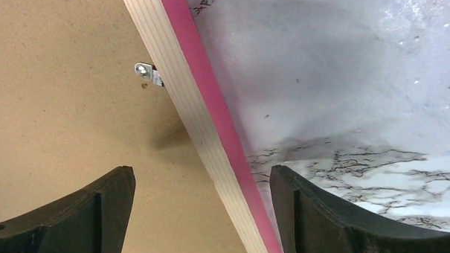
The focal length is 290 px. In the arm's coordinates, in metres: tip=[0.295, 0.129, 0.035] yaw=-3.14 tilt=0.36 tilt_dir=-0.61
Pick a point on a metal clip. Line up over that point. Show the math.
Metal clip: pixel (146, 71)
Where the gripper would land: (203, 168)
Gap right in the picture ≈ -0.030 m
Gap up in the picture ≈ 0.047 m
Picture right, in the arm's axes = (cos(yaw), sin(yaw)) = (cos(-3.14), sin(-3.14)) = (-1.000, -0.002)
Picture up, in the arm's axes = (-sin(yaw), cos(yaw)) = (0.002, -1.000)
Move = gap right · picture right + gap up · picture up = -0.030 · (-1.000, -0.002) + 0.047 · (0.002, -1.000) = (0.030, -0.047) m
Target = tip + move = (0.295, 0.129) + (0.030, -0.047) = (0.325, 0.082) m
Distance to move = √(0.030² + (-0.047)²) = 0.056 m
Lined up before the move (within 0.02 m)? 0.056 ≥ 0.02, so no
